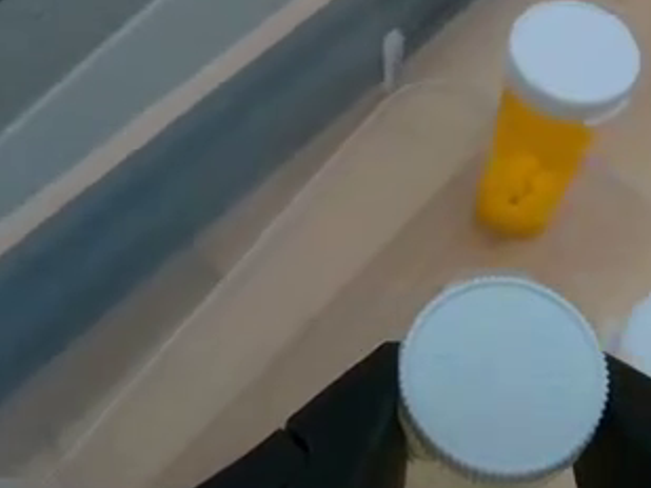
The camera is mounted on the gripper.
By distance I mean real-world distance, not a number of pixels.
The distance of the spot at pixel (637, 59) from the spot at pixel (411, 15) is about 8.3 centimetres.
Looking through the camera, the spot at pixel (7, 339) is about 16.0 centimetres away.
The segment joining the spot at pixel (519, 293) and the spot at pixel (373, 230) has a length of 9.1 centimetres.
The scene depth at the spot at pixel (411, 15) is 19.0 centimetres.
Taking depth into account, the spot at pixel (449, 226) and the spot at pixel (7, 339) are 10.5 centimetres apart.
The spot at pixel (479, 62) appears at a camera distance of 19.3 centimetres.
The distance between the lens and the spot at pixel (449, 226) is 17.5 centimetres.
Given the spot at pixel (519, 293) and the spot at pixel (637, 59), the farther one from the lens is the spot at pixel (637, 59).
